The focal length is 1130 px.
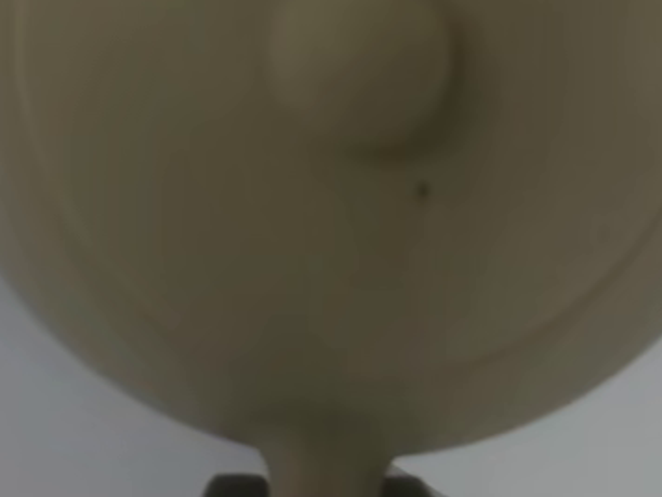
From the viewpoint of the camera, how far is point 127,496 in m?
0.366

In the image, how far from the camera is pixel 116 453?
359mm

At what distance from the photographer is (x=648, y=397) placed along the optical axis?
0.324 metres

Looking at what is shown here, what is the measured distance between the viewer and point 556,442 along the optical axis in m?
0.345

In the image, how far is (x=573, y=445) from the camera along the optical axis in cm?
34.6

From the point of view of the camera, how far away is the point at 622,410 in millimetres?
330

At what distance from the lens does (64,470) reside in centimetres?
35.7
